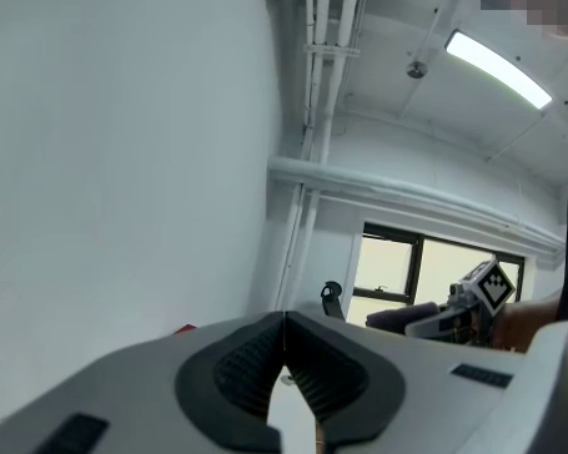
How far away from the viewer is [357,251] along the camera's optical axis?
2069mm

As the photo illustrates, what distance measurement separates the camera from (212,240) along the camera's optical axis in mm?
956

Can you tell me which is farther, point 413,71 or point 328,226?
point 328,226

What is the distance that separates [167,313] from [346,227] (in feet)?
6.292

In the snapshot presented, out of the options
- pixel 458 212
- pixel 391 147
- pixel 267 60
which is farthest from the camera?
pixel 391 147

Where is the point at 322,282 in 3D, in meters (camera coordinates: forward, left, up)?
(2.022, -0.429, -0.619)

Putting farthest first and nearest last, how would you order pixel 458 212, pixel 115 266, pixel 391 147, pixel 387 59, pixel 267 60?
pixel 391 147 → pixel 458 212 → pixel 387 59 → pixel 267 60 → pixel 115 266

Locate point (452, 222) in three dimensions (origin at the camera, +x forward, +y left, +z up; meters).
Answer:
(2.071, -2.305, 0.047)

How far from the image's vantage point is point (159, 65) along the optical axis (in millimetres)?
356

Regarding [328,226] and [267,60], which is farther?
[328,226]

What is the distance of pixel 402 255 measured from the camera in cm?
231.1

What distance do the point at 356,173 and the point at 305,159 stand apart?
591 millimetres

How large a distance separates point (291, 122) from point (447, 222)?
244.9 centimetres

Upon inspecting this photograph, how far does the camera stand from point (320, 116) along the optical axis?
6.299 ft

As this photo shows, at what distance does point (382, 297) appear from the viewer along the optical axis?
224.8 cm

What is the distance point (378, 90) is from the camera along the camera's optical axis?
5.929 feet

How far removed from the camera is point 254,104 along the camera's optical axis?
42.69 inches

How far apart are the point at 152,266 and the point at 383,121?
2.762 metres

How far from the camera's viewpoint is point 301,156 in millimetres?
1958

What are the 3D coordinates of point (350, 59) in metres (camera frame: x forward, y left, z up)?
(1.459, -0.676, 1.704)

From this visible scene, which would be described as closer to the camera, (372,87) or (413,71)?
(413,71)

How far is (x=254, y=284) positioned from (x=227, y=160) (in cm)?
146.0

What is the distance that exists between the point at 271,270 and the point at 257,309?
1.568ft
